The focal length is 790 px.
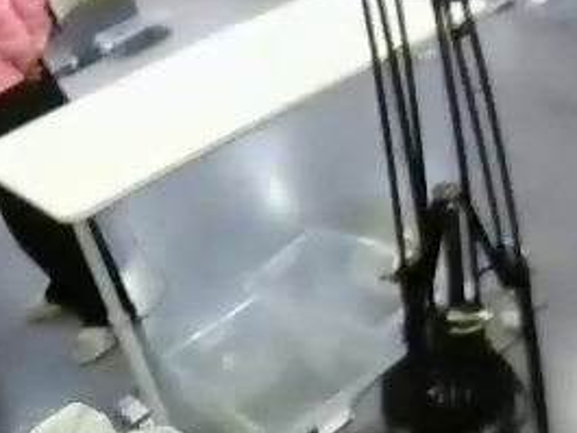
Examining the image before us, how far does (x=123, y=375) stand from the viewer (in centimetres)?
234.6

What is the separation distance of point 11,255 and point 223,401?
166.8cm

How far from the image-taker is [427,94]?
10.176 ft

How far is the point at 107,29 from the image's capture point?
5.504 metres

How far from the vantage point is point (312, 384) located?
83.37 inches

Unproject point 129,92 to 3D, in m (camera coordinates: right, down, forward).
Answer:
(-0.374, -0.306, 1.880)

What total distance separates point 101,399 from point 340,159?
4.897ft

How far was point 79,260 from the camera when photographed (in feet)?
7.814

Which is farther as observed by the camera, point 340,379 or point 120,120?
point 340,379

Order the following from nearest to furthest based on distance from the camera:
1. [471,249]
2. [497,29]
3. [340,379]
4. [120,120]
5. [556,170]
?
1. [471,249]
2. [120,120]
3. [340,379]
4. [556,170]
5. [497,29]

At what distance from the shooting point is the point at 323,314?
217.8 centimetres

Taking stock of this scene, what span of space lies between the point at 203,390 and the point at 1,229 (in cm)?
194.4

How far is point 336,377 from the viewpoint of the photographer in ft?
6.775

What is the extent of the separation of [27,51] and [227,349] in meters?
0.988

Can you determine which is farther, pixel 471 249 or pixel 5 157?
pixel 5 157

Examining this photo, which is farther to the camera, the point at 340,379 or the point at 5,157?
the point at 340,379

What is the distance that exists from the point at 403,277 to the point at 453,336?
0.577 ft

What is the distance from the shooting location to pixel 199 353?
214.0 centimetres

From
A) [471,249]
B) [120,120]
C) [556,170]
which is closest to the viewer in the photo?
[471,249]

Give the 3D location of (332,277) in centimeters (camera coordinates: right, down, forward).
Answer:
(13.6, 18.4, 244.3)

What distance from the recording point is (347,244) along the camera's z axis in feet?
8.073

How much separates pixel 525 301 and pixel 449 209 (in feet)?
0.835

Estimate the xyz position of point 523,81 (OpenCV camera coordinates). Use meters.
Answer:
(1.110, -0.651, 3.593)
